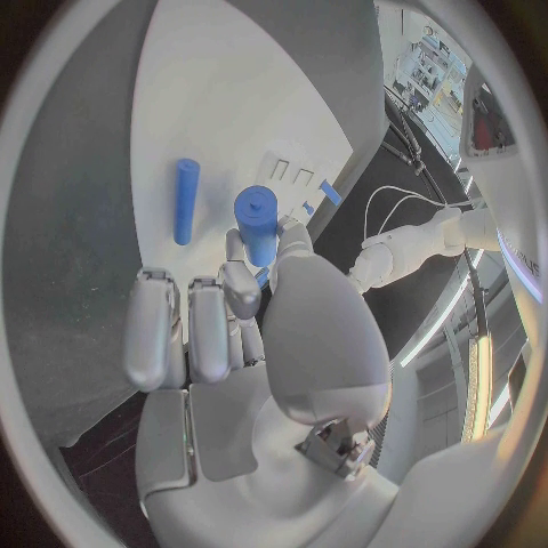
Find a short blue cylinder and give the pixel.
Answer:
[256,224]

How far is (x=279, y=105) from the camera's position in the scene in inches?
3.75

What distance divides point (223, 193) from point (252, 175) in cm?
3.3

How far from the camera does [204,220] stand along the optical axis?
0.419 feet

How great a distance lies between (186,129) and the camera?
0.065 m

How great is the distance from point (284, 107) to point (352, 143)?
247mm

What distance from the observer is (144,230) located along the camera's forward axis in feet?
0.277

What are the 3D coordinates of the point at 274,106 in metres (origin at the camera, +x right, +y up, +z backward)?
(0.004, 0.105, -0.094)

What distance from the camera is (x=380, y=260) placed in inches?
12.56

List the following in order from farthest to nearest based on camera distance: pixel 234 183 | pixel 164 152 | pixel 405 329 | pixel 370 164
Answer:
1. pixel 405 329
2. pixel 370 164
3. pixel 234 183
4. pixel 164 152

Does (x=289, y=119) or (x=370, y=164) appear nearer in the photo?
(x=289, y=119)

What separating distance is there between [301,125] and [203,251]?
0.487 feet

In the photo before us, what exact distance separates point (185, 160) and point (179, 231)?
0.040 metres

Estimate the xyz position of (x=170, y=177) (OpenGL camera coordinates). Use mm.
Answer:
(-61, 48, -78)

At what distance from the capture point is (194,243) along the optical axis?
0.136 meters

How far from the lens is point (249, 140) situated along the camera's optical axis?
104 mm

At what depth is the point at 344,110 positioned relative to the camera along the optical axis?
6.09 inches

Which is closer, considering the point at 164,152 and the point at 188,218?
the point at 164,152
